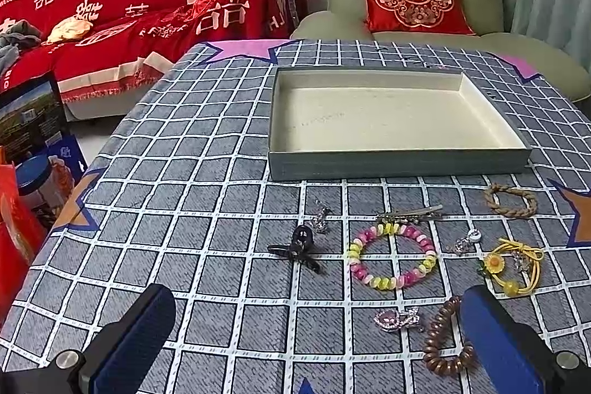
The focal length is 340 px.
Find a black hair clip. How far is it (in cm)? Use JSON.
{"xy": [301, 245], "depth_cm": 26.5}
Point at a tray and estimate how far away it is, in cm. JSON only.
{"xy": [339, 123], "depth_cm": 41.2}
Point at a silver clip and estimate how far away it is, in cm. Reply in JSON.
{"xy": [428, 213], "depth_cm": 30.0}
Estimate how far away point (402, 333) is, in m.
0.220
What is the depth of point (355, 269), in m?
0.256
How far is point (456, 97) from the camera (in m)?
0.483
